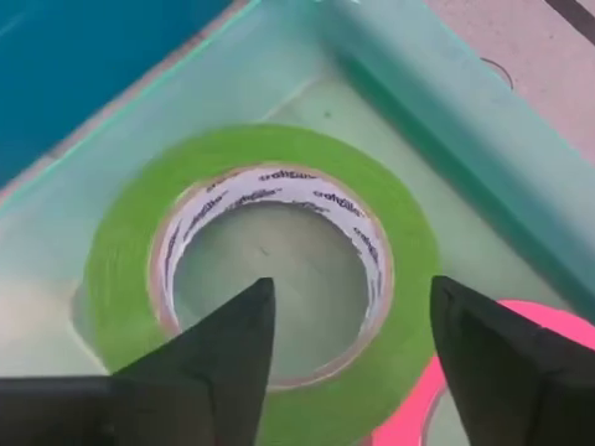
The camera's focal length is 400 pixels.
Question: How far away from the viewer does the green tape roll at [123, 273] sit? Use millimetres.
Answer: Around 139 millimetres.

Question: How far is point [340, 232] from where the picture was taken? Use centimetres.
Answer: That's 18.3 centimetres.

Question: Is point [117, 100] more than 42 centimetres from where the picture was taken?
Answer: No.

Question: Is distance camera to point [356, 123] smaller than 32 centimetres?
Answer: Yes.

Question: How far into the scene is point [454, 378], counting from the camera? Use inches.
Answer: 3.5 inches from the camera.

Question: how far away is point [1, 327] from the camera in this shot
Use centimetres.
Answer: Point [1, 327] sits about 18.3 centimetres away.

